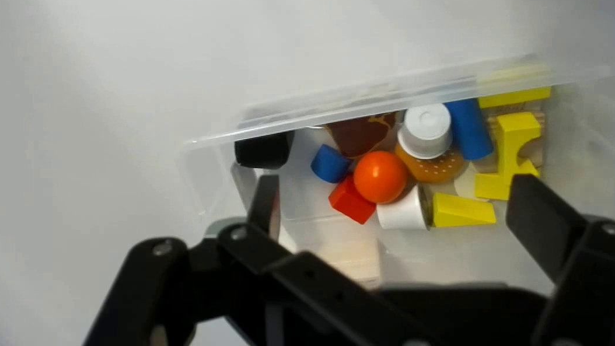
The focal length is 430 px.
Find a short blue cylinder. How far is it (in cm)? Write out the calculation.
Pixel: (470, 135)
Edges: (452, 134), (484, 123)
Apparent size = √((484 - 452)² + (134 - 123)²) = 34 px
Actual size ≈ 2.9 cm
Distance = focal length × actual size / apparent size = 430 × 2.9 / 34 = 36.7 cm
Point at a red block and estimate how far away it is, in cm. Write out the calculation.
Pixel: (349, 202)
Edges: (337, 185), (369, 217)
Apparent size = √((369 - 337)² + (217 - 185)²) = 45 px
Actual size ≈ 4.6 cm
Distance = focal length × actual size / apparent size = 430 × 4.6 / 45 = 44.0 cm
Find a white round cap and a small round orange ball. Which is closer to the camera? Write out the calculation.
White round cap: at (423, 135), depth ≈ 36.5 cm
Small round orange ball: at (380, 174), depth ≈ 40.9 cm
Compare the depths: 36.5 < 40.9
Closer: white round cap
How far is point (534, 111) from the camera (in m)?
0.400
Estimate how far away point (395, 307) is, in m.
0.081
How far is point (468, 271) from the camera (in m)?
0.504
